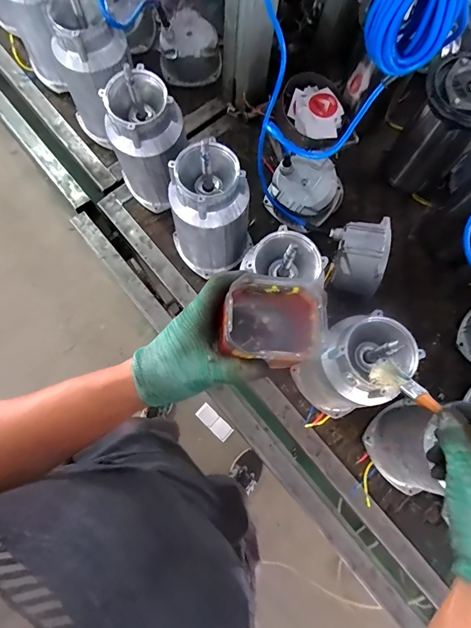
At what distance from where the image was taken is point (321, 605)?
1.215m

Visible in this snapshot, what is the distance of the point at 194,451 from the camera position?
4.410 feet

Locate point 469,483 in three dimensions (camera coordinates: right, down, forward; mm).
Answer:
(189, 137, 286)

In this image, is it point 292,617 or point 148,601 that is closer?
point 148,601

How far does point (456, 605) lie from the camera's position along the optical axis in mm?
274

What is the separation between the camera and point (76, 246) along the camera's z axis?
1.794 meters

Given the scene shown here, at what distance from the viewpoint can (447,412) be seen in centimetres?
33.5

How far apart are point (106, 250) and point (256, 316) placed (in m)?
0.416

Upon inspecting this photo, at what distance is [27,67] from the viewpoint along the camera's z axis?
75.8 cm

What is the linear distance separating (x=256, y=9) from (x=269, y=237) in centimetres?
39.7

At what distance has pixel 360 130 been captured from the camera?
0.795 meters

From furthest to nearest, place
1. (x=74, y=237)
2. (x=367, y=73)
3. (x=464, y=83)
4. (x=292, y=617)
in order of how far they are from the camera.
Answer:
(x=74, y=237)
(x=292, y=617)
(x=367, y=73)
(x=464, y=83)

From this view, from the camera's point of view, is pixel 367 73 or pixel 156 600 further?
pixel 367 73

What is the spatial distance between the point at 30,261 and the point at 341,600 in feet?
6.440

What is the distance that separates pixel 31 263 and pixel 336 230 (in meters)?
1.692

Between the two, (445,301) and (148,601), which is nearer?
(148,601)

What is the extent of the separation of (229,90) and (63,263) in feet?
4.626

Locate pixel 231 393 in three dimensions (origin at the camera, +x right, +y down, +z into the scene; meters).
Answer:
(-0.008, 0.141, 0.624)

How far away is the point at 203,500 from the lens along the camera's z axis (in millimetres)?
440

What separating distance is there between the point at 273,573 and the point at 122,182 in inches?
55.72

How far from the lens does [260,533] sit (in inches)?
53.88

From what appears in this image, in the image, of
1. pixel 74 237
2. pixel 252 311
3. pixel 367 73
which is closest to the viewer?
pixel 252 311

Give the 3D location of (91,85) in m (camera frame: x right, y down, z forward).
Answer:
(-0.242, -0.385, 0.594)
